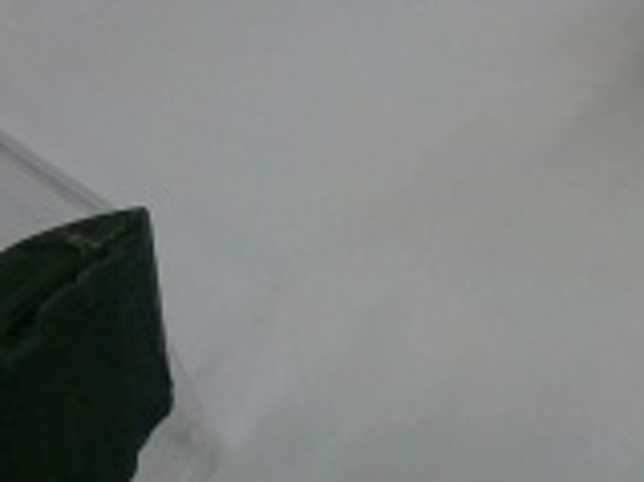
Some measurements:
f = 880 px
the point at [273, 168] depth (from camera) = 279 mm
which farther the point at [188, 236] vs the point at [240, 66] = the point at [240, 66]
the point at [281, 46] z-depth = 319 mm
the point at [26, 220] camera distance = 277 mm
